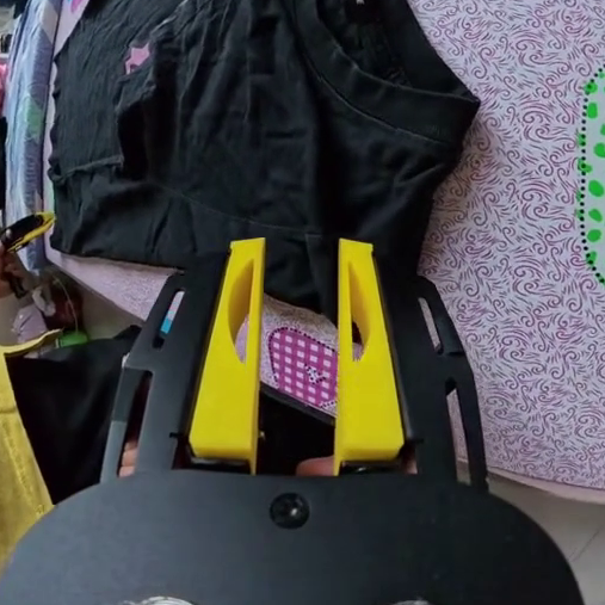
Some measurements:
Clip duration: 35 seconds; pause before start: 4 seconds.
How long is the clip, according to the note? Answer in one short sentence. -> The clip is 35 seconds long.
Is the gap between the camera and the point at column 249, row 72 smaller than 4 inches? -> No
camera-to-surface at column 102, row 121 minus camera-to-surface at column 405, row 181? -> Roughly 8.8 inches
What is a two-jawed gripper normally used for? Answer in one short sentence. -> It is used for grasping and holding objects.
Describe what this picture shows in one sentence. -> A black and yellow gripper is held in front of a dark garment lying on a surface covered with a patterned pink and white cloth.
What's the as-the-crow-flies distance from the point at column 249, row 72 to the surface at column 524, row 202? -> Roughly 8.0 inches
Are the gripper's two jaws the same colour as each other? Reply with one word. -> Yes
